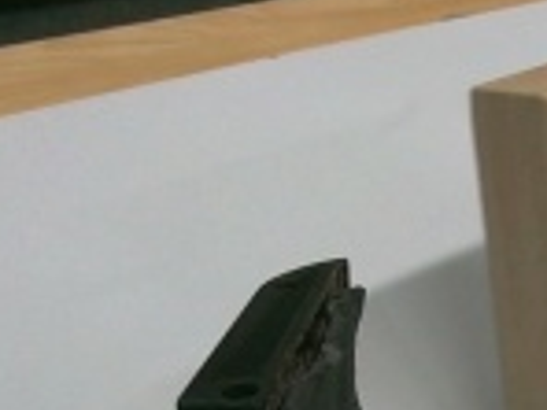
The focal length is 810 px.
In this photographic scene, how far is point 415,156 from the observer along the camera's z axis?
0.358 m

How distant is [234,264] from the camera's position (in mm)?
303

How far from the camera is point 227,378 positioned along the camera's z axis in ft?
0.256

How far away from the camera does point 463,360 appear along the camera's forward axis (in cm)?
26.2

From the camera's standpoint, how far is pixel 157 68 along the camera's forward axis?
45.6 cm

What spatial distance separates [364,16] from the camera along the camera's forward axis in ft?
1.694

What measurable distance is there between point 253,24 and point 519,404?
346 millimetres

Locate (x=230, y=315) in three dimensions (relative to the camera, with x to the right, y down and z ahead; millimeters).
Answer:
(-13, 38, 282)

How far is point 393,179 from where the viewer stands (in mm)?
344

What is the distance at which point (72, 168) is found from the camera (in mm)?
350

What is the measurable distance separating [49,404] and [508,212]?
0.493ft

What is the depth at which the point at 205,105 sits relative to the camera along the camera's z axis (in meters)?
0.390

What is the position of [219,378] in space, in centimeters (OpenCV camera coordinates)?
(-0.5, 1.7, 7.8)

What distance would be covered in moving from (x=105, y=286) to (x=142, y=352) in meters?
0.034

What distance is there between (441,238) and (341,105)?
10.5 centimetres

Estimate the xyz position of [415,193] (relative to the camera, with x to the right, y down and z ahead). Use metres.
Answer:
(0.060, -0.005, 0.337)

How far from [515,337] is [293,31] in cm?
33.2

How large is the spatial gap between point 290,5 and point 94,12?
1.397 m
